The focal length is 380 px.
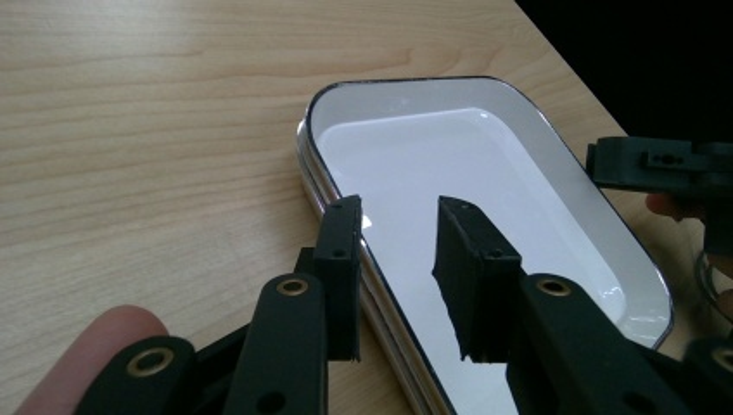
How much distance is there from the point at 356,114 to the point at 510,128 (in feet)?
0.341

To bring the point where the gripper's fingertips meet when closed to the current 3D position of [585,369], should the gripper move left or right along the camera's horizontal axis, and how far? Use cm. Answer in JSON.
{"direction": "right", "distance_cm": 1.9}

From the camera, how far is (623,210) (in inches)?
10.57

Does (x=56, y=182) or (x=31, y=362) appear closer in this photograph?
(x=31, y=362)

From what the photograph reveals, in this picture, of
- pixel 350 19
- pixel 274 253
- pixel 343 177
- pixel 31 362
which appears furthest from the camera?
pixel 350 19

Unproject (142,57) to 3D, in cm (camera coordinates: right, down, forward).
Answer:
(-9.5, -6.3, 15.7)

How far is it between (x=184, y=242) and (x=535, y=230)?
6.68 inches

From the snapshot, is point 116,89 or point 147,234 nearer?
point 147,234

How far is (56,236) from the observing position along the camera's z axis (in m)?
0.113

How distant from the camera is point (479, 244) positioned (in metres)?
0.072

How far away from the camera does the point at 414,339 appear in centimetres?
10.9

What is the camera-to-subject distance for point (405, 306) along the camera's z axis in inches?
5.80

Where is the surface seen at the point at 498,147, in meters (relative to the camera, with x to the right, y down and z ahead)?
(0.078, -0.035, 0.221)

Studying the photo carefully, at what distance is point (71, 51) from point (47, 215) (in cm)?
7.2

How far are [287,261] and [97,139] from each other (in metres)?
0.080

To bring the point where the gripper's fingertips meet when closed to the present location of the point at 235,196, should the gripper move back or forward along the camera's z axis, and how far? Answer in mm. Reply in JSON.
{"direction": "forward", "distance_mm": 31}

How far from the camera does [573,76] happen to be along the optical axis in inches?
13.73

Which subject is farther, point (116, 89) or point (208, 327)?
point (116, 89)

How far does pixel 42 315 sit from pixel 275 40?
0.157 meters

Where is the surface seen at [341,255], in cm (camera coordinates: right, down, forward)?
(-0.5, 0.9, 6.9)

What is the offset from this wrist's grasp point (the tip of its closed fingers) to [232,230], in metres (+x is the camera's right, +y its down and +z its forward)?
(-0.059, 0.001, 0.024)

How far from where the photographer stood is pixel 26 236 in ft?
0.361

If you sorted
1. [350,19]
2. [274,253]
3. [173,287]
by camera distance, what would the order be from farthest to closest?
[350,19] → [274,253] → [173,287]

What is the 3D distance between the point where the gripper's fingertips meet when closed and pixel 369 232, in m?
0.047

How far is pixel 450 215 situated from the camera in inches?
3.29

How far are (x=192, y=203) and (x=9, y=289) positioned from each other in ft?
0.178

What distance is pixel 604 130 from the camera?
32.1 centimetres
